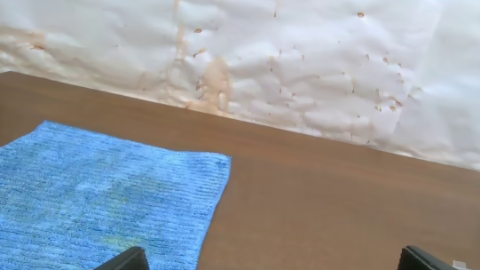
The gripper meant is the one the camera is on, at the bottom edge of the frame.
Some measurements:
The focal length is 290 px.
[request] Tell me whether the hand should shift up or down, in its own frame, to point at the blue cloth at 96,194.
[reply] down
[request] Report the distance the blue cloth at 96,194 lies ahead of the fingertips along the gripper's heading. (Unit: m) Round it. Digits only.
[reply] 0.20
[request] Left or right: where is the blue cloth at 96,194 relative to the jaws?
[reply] left
